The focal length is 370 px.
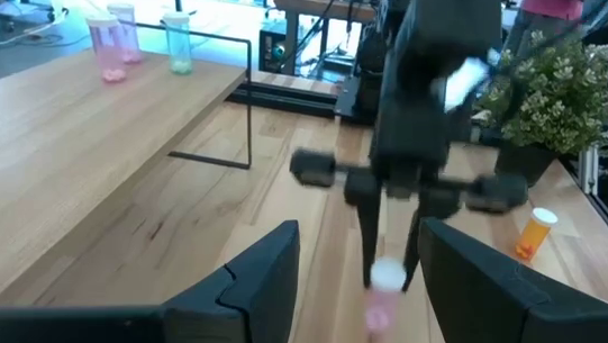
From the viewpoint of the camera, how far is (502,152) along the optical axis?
55.9 centimetres

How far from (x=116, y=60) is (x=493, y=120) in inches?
19.27

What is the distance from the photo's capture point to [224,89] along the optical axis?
1.290 feet

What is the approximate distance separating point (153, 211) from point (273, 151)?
20.8 cm

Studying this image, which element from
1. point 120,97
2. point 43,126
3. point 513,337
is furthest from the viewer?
point 120,97

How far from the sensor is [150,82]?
0.39 meters

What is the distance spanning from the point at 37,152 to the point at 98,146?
0.04m

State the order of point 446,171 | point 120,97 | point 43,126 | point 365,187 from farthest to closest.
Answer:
point 446,171
point 120,97
point 43,126
point 365,187

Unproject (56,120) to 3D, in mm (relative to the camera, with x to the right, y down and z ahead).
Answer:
(-200, -41, 304)

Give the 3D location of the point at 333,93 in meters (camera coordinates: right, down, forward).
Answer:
(0.063, -0.164, 0.769)

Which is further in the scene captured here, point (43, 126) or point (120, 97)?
point (120, 97)

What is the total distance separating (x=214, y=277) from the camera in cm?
7.1

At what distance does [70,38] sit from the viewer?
3.47 m

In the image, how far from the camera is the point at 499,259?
74 millimetres

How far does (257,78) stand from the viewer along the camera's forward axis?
32.23 inches

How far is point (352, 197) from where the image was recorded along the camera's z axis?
280 mm

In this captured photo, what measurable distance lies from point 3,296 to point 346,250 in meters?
0.31

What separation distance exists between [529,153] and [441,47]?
387 millimetres

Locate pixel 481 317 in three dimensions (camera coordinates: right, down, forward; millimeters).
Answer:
(35, 29, 69)

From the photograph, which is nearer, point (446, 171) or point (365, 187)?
point (365, 187)

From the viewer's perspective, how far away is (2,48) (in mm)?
3100

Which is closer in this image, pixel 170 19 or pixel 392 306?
pixel 392 306
